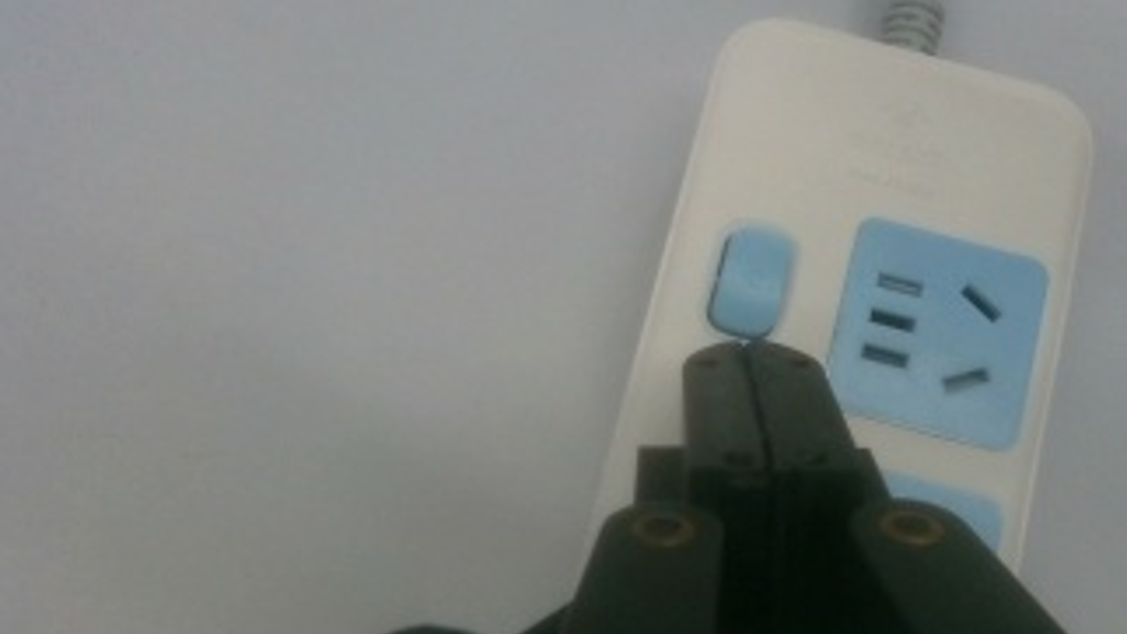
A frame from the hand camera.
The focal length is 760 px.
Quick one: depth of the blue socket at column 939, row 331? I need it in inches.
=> 5.1 inches.
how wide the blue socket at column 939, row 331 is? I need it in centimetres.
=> 3.4 centimetres.
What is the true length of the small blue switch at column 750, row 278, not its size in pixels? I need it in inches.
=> 0.7 inches.
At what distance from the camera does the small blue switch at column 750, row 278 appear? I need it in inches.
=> 5.1 inches.
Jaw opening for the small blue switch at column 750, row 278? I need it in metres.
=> 0.013 metres.
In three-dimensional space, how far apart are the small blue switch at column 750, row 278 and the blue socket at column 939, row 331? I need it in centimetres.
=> 3.3 centimetres.
